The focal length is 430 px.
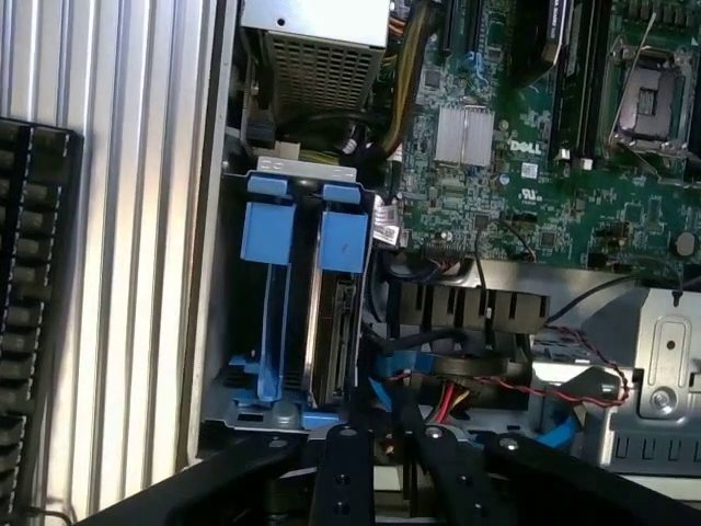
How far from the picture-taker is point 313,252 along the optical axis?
8.32 inches

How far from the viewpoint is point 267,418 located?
211 millimetres

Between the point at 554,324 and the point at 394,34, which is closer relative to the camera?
the point at 394,34

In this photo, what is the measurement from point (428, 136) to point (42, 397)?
0.36 metres

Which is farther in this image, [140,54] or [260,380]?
[140,54]

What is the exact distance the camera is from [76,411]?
13.57 inches

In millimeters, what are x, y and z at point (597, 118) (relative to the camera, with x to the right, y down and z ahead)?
(202, -121, 348)

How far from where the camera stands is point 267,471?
9.3 centimetres

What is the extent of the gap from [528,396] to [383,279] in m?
0.13

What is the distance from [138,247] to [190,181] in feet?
0.22

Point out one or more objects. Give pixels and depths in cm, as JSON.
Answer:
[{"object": "disk", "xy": [335, 328], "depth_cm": 20.5}]

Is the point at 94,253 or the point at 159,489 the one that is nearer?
the point at 159,489

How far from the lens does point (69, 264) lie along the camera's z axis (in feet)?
1.09

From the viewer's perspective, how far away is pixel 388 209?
274 mm

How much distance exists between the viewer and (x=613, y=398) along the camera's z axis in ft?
0.70

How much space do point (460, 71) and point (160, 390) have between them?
0.35 metres

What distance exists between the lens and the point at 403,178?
1.110 ft

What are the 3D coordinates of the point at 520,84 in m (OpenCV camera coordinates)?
(0.125, -0.134, 0.314)
